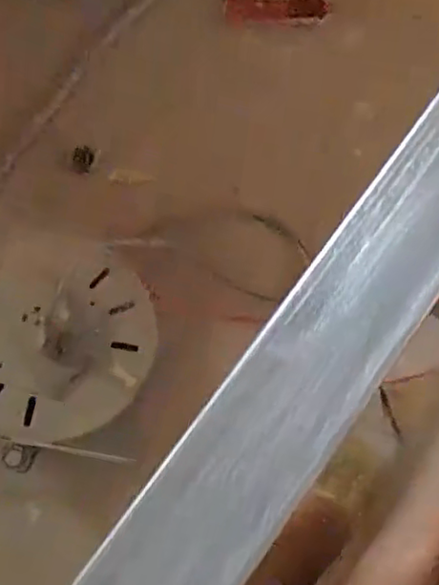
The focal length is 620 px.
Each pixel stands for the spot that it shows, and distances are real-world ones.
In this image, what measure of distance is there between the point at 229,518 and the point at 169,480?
26 mm

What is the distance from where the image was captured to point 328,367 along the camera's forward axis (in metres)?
0.23

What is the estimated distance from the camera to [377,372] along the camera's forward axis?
0.23m

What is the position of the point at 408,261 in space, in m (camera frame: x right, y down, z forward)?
(0.075, -0.012, 0.251)

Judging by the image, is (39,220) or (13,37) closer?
(39,220)

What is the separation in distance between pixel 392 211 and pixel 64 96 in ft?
2.19

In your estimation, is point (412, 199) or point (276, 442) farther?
point (412, 199)

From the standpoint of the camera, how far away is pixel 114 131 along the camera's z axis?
0.83m

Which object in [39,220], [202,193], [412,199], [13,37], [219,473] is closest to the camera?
[219,473]

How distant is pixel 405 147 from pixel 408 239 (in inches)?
1.70

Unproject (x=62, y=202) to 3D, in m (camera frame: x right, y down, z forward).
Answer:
(-0.185, -0.104, 0.751)

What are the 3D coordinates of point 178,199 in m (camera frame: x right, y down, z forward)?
(-0.051, -0.115, 0.802)

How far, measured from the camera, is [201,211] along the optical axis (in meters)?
0.80

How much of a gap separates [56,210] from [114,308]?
141 millimetres

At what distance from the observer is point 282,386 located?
0.23 meters

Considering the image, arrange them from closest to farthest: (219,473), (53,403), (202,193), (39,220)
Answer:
1. (219,473)
2. (53,403)
3. (39,220)
4. (202,193)

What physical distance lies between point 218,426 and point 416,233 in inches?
4.42

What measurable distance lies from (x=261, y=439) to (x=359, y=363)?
0.157 ft

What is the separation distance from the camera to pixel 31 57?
3.437 ft

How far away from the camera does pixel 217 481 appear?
0.22m

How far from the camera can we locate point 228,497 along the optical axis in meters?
0.22

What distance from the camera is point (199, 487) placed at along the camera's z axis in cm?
21.9

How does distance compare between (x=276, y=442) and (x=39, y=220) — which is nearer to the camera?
(x=276, y=442)
